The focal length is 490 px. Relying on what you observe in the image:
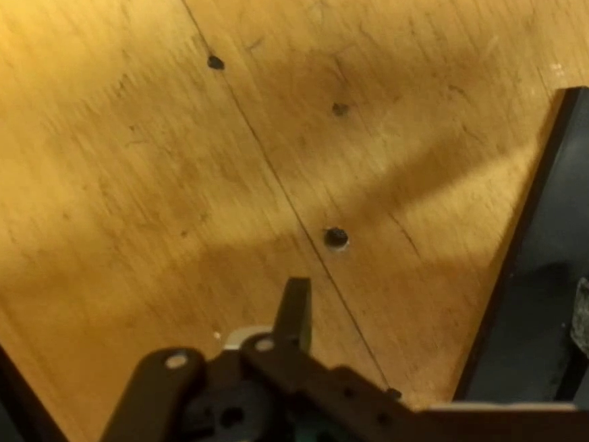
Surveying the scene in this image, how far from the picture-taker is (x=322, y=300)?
0.20 metres

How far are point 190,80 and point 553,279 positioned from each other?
14.9cm

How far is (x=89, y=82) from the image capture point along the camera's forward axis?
0.634 feet

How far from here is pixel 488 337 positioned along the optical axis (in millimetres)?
178

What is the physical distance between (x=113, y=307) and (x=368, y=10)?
154 millimetres

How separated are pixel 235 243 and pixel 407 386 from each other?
0.300ft

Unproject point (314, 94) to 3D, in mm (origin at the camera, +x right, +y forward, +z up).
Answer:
(7, 179, 46)

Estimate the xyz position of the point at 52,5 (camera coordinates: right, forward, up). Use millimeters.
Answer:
(-85, 189, 77)

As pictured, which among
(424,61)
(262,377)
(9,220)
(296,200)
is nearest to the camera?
(262,377)

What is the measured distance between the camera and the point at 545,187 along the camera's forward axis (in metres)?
0.16

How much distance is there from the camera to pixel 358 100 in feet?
0.58

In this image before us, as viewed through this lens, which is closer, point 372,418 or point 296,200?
point 372,418

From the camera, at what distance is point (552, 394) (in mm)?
181

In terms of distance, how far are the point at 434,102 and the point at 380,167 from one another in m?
0.03

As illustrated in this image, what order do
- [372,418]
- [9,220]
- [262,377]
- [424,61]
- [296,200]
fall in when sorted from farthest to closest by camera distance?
1. [9,220]
2. [296,200]
3. [424,61]
4. [262,377]
5. [372,418]

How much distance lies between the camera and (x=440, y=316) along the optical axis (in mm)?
190

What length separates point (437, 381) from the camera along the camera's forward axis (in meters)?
0.20

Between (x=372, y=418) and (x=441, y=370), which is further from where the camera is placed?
(x=441, y=370)

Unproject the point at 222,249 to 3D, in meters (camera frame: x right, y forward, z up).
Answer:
(-0.028, 0.200, -0.011)

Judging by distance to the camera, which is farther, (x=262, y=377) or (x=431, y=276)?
(x=431, y=276)

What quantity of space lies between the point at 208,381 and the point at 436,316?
4.29 inches

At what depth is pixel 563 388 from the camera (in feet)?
0.59

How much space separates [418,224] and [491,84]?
0.06 metres
